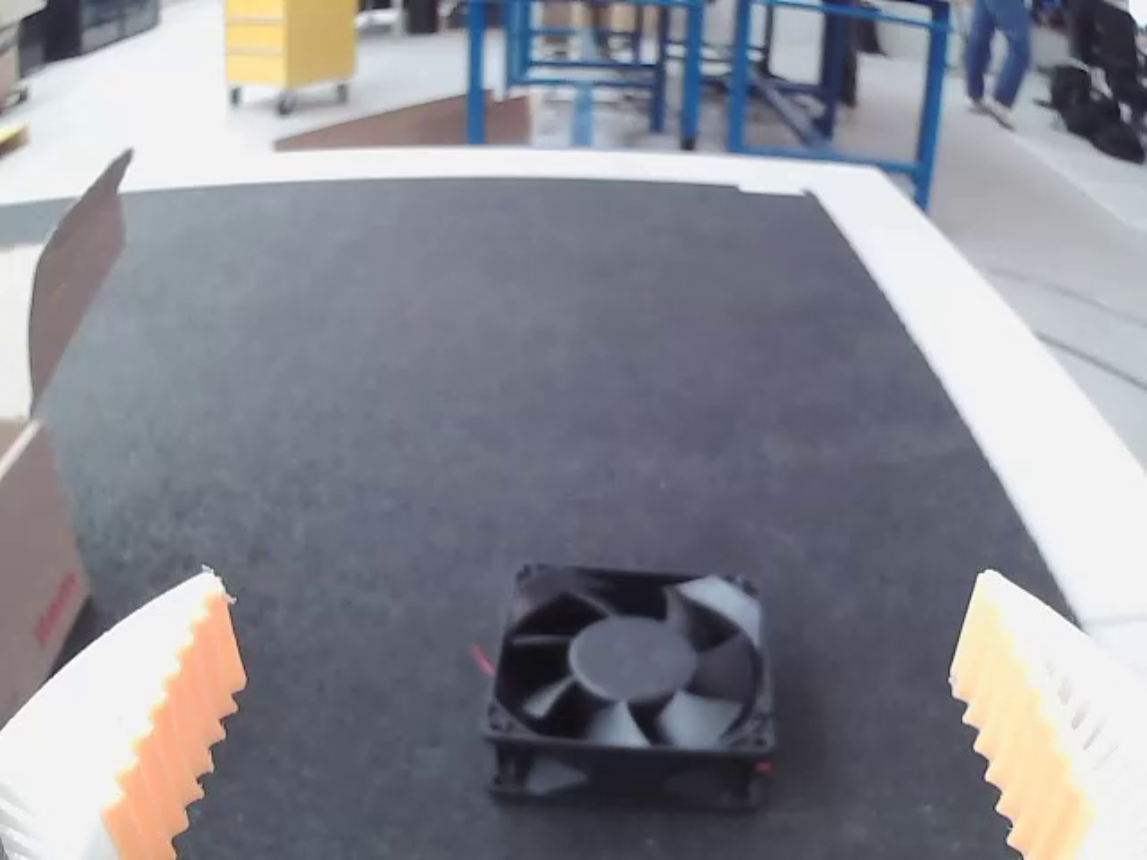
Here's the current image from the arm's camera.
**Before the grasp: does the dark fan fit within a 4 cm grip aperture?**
Nope.

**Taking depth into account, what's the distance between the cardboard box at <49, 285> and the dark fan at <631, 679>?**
26.0 cm.

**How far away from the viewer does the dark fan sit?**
32.0 cm.

